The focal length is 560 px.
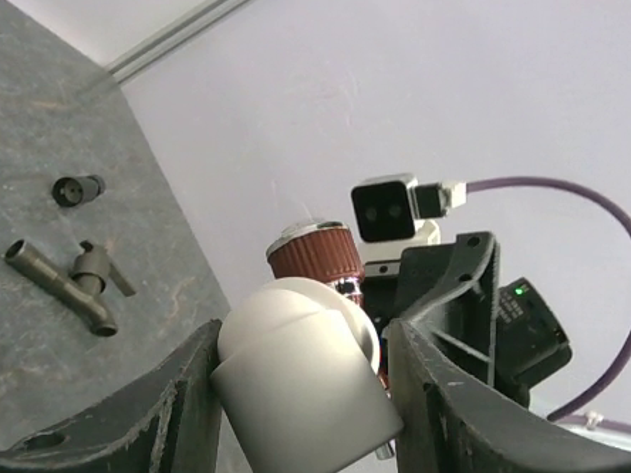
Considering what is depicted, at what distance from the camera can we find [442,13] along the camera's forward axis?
85.6 cm

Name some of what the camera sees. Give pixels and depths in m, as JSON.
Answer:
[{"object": "tiny green light", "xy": [518, 291], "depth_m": 0.376}]

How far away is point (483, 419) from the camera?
0.08 metres

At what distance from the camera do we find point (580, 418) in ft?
1.56

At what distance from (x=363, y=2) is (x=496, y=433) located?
2.934 ft

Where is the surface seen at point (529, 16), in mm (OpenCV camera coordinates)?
(315, -324, 833)

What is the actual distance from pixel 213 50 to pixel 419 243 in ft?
2.18

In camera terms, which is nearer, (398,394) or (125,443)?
(125,443)

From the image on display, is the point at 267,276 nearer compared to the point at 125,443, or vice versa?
the point at 125,443

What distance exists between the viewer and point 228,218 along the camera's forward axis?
34.55 inches

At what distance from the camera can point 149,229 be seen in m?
0.70

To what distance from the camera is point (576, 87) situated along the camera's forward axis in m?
0.81

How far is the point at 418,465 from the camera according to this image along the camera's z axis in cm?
10.3

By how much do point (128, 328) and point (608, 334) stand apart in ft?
2.11

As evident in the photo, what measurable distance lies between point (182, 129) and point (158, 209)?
19.9cm

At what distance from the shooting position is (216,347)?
0.431ft

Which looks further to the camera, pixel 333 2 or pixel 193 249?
pixel 333 2

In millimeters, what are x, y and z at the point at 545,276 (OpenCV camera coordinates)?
(329, 58, 794)
